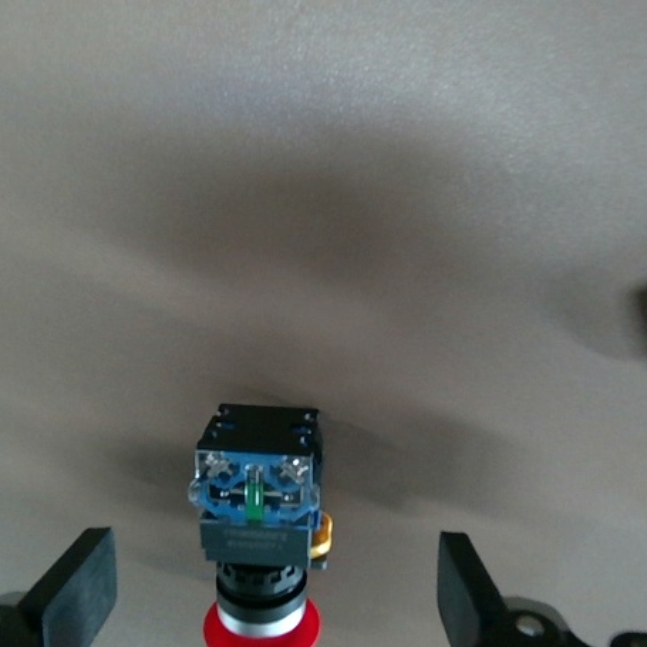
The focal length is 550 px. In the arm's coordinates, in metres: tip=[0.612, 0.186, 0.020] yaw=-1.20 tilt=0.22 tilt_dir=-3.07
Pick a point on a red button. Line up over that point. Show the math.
Red button: at (259, 532)
Going straight down, the gripper lands at: (281, 543)
Offset right in the image ≈ -0.005 m
Offset up in the image ≈ 0.009 m
Image right, in the arm's axes = (cos(yaw), sin(yaw)) = (cos(-1.20), sin(-1.20)) = (0.362, -0.932)
Image up, in the arm's axes = (-sin(yaw), cos(yaw)) = (0.932, 0.362)
Move = offset right · image right + offset up · image up = -0.005 · (0.362, -0.932) + 0.009 · (0.932, 0.362) = (0.007, 0.008) m
Goal = tip + move = (0.612, 0.186) + (0.007, 0.008) = (0.619, 0.194) m
Distance to move = √(0.007² + 0.008²) = 0.011 m
Lined up before moving (within 0.02 m)? 0.011 < 0.02, so yes
